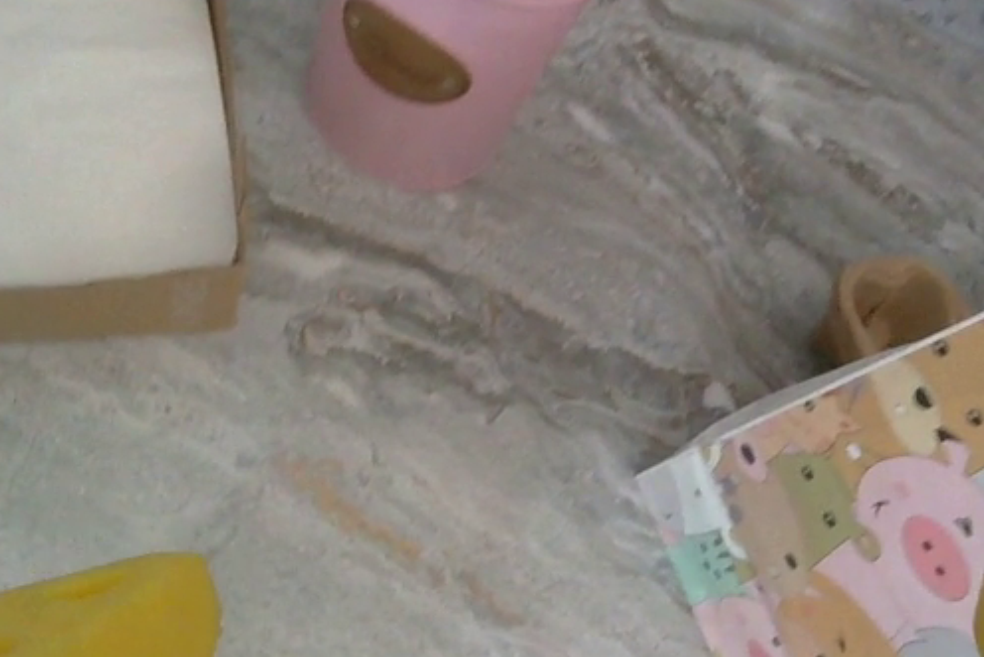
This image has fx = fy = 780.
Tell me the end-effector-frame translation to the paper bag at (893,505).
98 millimetres right; 96 millimetres down; 132 millimetres forward
